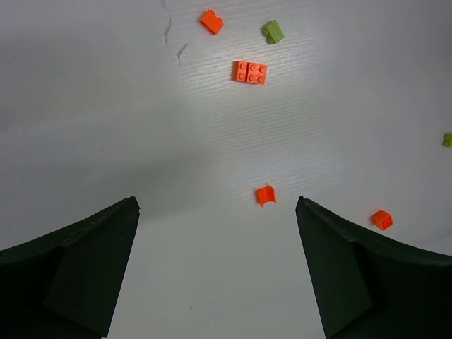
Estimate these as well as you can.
If the robot picked up the orange lego located at (x=382, y=218), which horizontal direction would it need to carry it to reach the green lego located at (x=272, y=31)?
Answer: left
Is the width of the orange lego located at (x=382, y=218) smaller than 9.7 mm? (yes/no)
Answer: no
To get to the orange lego located at (x=382, y=218), does the green lego located at (x=272, y=31) need to travel up or down in the frame?
Answer: down
